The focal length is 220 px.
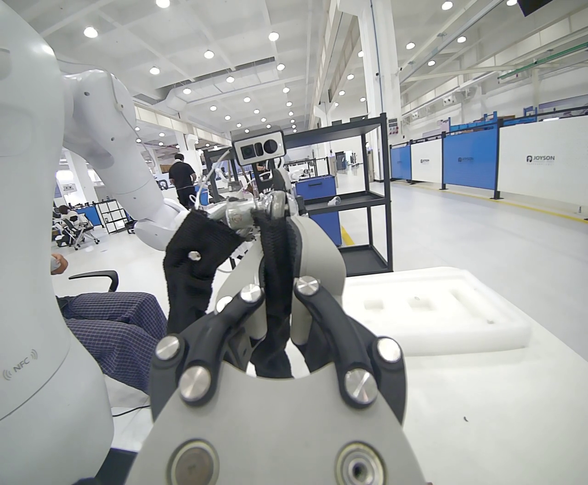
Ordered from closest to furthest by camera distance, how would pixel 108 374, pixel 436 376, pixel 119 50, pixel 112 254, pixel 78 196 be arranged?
pixel 436 376 < pixel 108 374 < pixel 112 254 < pixel 119 50 < pixel 78 196

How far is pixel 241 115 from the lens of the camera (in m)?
6.317

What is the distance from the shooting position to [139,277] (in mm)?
2452

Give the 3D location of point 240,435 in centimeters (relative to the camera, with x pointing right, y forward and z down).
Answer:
(-1.0, 5.1, 4.8)

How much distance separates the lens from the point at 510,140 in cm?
241.1

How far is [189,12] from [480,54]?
228.34 inches

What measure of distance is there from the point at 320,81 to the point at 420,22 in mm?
2409

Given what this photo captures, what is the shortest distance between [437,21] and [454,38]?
1.606ft

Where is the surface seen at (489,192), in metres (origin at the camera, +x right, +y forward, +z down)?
(3.065, 3.063, -0.637)

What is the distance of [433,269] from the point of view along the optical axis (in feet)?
1.744

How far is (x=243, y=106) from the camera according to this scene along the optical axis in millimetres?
6239

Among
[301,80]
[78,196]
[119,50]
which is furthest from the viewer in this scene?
[301,80]

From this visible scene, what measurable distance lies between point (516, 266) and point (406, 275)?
61.93 inches

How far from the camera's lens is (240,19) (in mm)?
3810

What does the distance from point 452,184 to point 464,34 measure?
3324 millimetres

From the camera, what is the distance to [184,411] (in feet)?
0.179

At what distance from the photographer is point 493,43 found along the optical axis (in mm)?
3759

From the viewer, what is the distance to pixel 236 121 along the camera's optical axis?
638.0 centimetres

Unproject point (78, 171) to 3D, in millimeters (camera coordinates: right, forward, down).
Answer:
(-5033, 5160, -1565)

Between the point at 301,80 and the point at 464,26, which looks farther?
the point at 301,80

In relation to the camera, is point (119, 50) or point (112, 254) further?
point (119, 50)

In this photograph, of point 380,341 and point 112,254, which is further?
point 112,254

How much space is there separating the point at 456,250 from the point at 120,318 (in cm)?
225.1
